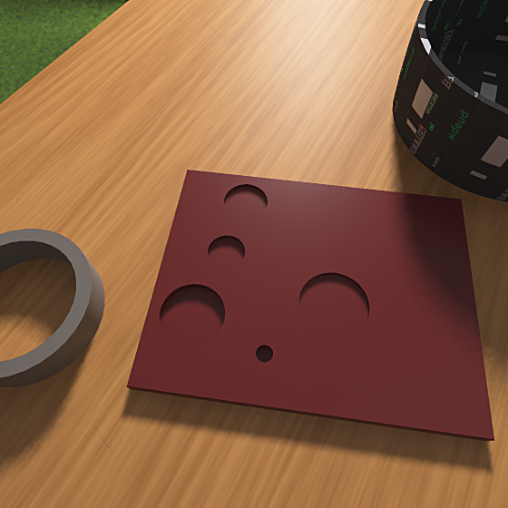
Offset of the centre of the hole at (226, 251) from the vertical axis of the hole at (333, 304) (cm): 7.8 cm
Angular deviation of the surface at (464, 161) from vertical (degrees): 4°
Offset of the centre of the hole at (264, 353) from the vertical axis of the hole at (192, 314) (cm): 5.0 cm
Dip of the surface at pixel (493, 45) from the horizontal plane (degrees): 85°
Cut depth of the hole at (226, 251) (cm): 0.4 cm
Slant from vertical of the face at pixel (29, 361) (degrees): 89°
